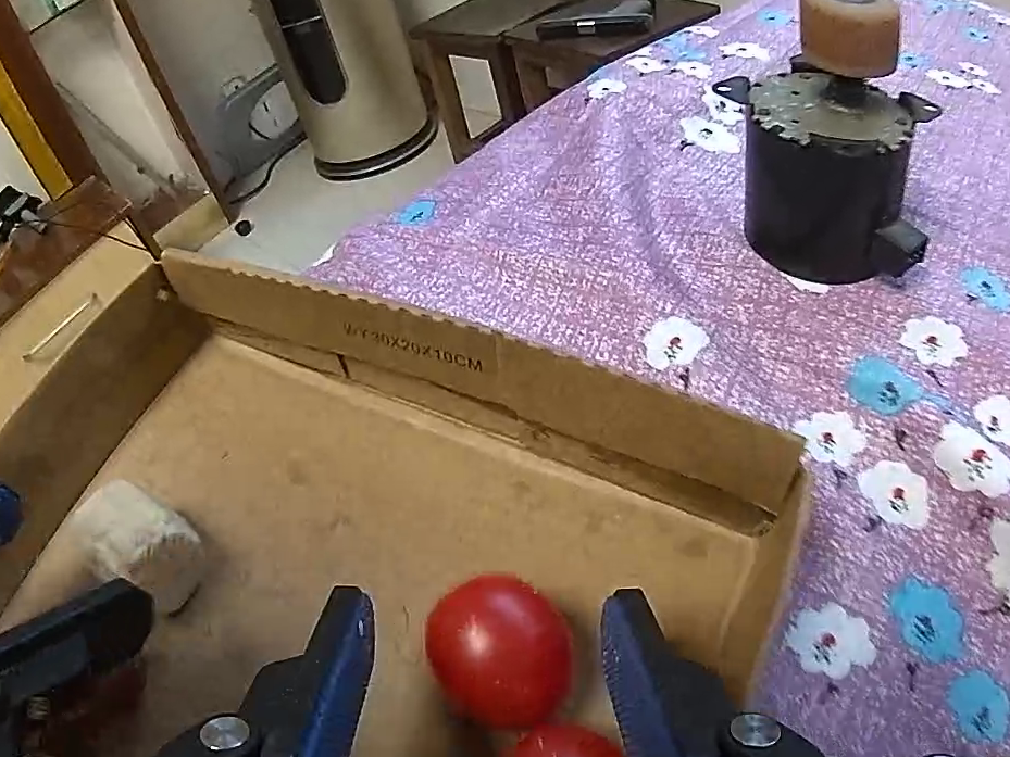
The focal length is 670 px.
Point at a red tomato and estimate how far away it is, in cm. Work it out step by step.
Location: (497, 638)
Endpoints: (426, 651), (571, 651)
Size in the image = 571 - 426 = 145 px
Real size ≈ 2.9 cm
Depth = focal length · real size / size in the image = 670 · 2.9 / 145 = 13.4 cm
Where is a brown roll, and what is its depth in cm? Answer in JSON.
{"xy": [847, 21], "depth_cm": 14.5}
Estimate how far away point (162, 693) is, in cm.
15.0
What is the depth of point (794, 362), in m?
0.178
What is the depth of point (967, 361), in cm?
16.3
